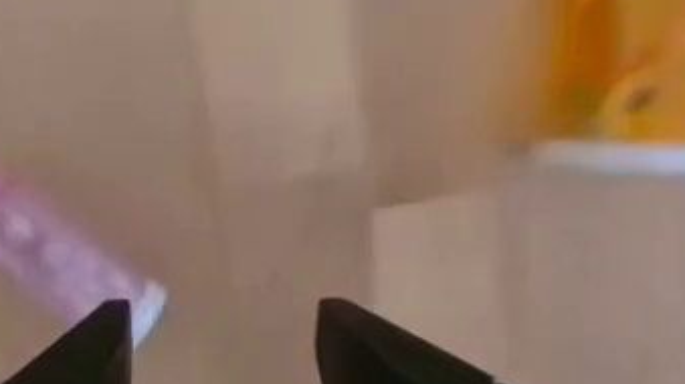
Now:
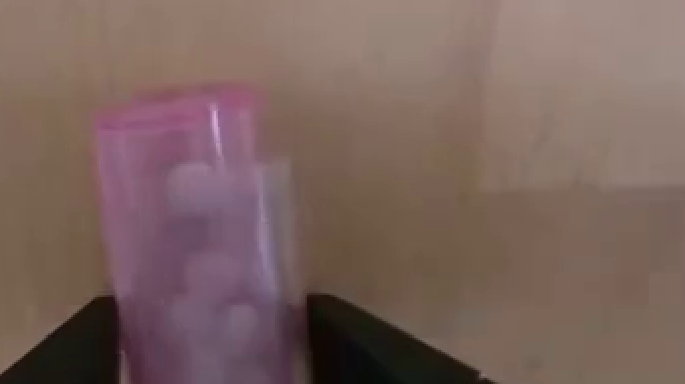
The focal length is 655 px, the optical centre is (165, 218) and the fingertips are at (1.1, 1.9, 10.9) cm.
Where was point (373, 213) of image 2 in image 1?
[163, 208]
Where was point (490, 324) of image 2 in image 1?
[240, 261]
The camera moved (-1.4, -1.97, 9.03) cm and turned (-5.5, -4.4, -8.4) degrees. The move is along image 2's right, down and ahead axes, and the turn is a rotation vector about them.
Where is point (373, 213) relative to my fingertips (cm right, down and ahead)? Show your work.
In image 1: (163, 208)
Lens distortion: small
With the camera's turn undone = (163, 208) rotated by (5.5, 4.4, 8.4) degrees = (220, 148)
Parallax in x = 220 - 373 = -153 px
Pixels from centre = 220 - 165 = 55 px
Depth = (focal length * move right - pixels from centre * move ahead) / parallax = (655 * (-1.4) - 55 * 9.03) / (-153) = (-917 - 496.65) / (-153) = -1413.65 / (-153) = 9.2 cm
Right of the camera = (x - centre x) * depth / focal length = (373 - 165) * 9.2 / 655 = 2.9 cm
Down from the camera = (y - centre y) * depth / focal length = (213 - 218) * 9.2 / 655 = -0.1 cm
From the fingertips = (right, down, depth) - fingertips = (2.9, -0.1, 9.2) - (1.1, 1.9, 10.9) = (1.8, -2.0, -1.7) cm
Would the fingertips close on that exact spot? no
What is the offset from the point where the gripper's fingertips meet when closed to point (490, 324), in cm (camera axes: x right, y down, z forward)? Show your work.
In image 1: (240, 261)
Lens distortion: small
With the camera's turn undone = (240, 261) rotated by (5.5, 4.4, 8.4) degrees = (289, 213)
Parallax in x = 289 - 490 = -201 px
Pixels from centre = 289 - 165 = 124 px
Depth = (focal length * move right - pixels from centre * move ahead) / parallax = (655 * (-1.4) - 124 * 9.03) / (-201) = (-917 - 1119.72) / (-201) = -2036.72 / (-201) = 10.1 cm
Right of the camera = (x - centre x) * depth / focal length = (490 - 165) * 10.1 / 655 = 5.0 cm
Down from the camera = (y - centre y) * depth / focal length = (324 - 218) * 10.1 / 655 = 1.6 cm
From the fingertips = (right, down, depth) - fingertips = (5.0, 1.6, 10.1) - (1.1, 1.9, 10.9) = (3.9, -0.3, -0.8) cm
Would the fingertips close on that exact spot? maybe
